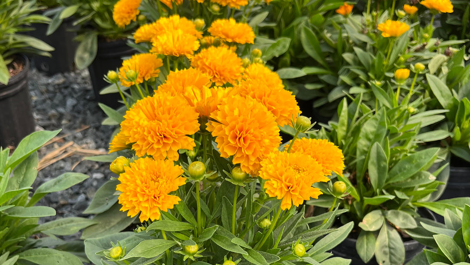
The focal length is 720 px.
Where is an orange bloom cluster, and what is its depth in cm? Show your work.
Pixel: (228, 132)
Endpoints: (114, 138), (340, 151)
Size in the image = √((340 - 114)² + (151 - 138)²) = 226 px
Actual size ≈ 19.3 cm
Depth = focal length · actual size / size in the image = 720 · 19.3 / 226 = 61.5 cm
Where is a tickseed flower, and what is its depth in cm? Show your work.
Pixel: (244, 132)
Endpoints: (227, 95), (257, 170)
Size in the image = √((257 - 227)² + (170 - 95)²) = 81 px
Actual size ≈ 6.7 cm
Depth = focal length · actual size / size in the image = 720 · 6.7 / 81 = 59.6 cm
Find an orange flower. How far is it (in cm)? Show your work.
Pixel: (158, 127)
Endpoints: (110, 143), (197, 114)
Size in the image = √((197 - 110)² + (143 - 114)²) = 92 px
Actual size ≈ 7.8 cm
Depth = focal length · actual size / size in the image = 720 · 7.8 / 92 = 61.0 cm
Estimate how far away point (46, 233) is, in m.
0.99
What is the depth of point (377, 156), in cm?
96.1
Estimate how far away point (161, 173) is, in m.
0.61
